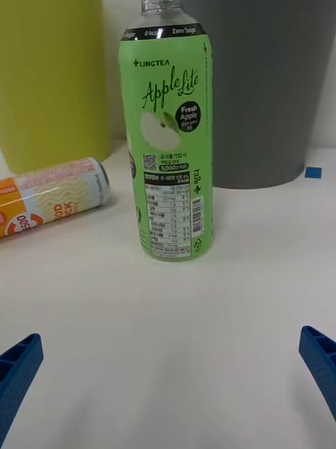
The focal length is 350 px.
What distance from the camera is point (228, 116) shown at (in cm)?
36.0

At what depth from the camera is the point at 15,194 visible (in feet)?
1.055

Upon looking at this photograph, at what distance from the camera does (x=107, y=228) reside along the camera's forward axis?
34.2 cm

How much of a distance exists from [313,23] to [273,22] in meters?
0.040

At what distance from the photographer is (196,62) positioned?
21.7 centimetres

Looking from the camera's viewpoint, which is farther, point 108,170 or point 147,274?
point 108,170

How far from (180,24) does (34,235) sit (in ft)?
0.749

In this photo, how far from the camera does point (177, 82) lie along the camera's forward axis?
0.714 feet

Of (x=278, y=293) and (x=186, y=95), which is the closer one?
(x=186, y=95)

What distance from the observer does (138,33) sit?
0.214m

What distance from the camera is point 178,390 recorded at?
0.603ft

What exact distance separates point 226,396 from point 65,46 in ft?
1.356

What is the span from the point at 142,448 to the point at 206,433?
0.031 meters

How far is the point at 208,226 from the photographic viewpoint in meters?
0.286

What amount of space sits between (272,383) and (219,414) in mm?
35

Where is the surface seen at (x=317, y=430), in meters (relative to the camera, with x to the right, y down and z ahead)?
(0.071, 0.099, 0.160)

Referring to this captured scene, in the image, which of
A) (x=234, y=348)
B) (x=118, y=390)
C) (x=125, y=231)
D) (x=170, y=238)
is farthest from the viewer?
(x=125, y=231)

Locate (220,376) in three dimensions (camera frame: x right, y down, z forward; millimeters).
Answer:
(29, 85, 190)

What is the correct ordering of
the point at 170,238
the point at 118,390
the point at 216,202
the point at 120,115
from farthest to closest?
the point at 120,115
the point at 216,202
the point at 170,238
the point at 118,390

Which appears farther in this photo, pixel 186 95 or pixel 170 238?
pixel 170 238

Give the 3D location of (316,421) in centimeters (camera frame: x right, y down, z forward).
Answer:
(7.3, 9.7, 16.4)

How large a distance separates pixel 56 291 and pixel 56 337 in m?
0.048

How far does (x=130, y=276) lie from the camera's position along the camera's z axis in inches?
10.81
